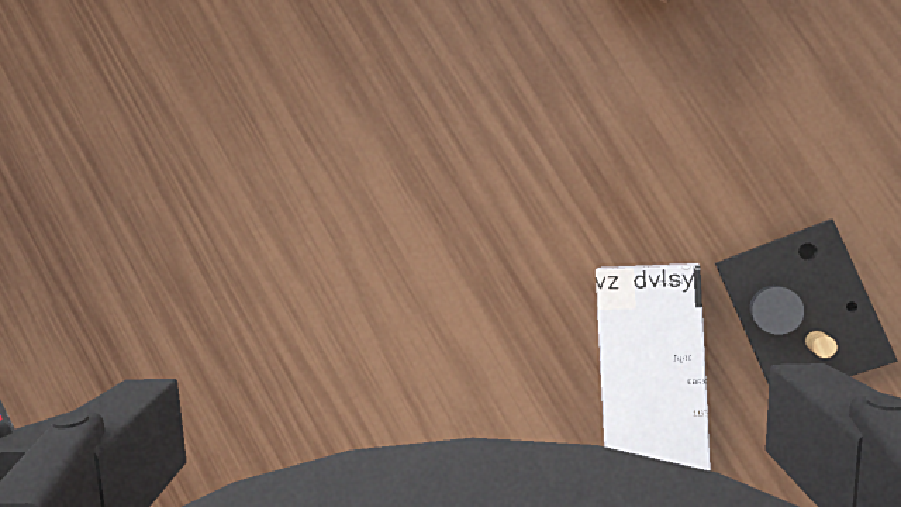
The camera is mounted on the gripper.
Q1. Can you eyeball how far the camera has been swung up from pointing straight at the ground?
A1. ~17°

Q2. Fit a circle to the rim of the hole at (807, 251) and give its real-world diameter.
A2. ~0.8 cm

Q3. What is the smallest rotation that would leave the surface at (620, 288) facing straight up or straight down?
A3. ~0°

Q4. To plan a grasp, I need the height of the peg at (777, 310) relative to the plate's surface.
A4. ~1.0 cm

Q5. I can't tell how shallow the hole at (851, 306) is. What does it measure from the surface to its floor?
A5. ~0.7 cm

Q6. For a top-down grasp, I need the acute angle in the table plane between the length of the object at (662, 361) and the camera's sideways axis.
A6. ~87°

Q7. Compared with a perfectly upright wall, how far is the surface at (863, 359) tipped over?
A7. ~90°

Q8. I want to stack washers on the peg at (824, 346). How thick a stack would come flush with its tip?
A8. ~1.6 cm

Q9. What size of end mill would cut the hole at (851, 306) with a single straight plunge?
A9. ~0.5 cm

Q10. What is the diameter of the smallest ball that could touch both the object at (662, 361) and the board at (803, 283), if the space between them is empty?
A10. ~0.8 cm

